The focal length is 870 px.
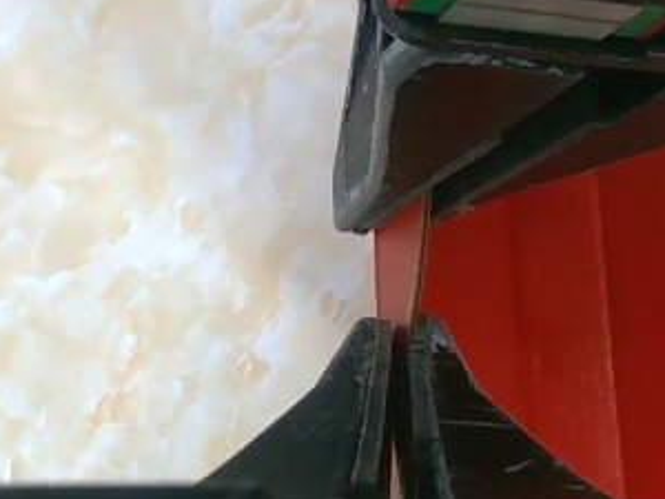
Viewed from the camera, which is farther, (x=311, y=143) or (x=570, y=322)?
(x=311, y=143)

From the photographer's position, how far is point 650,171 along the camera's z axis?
0.694ft

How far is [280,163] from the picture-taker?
25.3 cm

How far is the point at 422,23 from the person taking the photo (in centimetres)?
8.4

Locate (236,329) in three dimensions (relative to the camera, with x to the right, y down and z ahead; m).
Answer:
(-0.027, 0.023, 0.249)

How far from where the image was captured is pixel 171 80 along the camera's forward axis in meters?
0.270

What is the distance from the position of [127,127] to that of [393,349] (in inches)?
6.24

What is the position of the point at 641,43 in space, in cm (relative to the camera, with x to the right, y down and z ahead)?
(3.3, -2.2, 9.1)

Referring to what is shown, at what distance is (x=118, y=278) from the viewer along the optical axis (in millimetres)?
265

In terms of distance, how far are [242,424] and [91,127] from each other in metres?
0.106

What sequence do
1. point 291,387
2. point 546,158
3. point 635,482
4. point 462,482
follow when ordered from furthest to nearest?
point 291,387 → point 635,482 → point 546,158 → point 462,482

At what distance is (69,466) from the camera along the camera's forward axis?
0.260 meters

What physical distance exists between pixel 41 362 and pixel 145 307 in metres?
0.038

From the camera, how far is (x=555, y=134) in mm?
120

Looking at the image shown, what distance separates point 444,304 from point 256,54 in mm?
101

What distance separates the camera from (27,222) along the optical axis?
28.0cm

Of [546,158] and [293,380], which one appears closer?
[546,158]

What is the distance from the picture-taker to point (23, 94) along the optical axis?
11.36 inches

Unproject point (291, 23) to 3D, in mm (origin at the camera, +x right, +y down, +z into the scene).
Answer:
(-12, -68, 259)

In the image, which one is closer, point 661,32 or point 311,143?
point 661,32

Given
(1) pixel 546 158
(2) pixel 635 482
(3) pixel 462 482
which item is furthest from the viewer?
(2) pixel 635 482

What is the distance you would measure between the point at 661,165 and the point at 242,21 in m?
0.132

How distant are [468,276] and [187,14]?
0.415ft
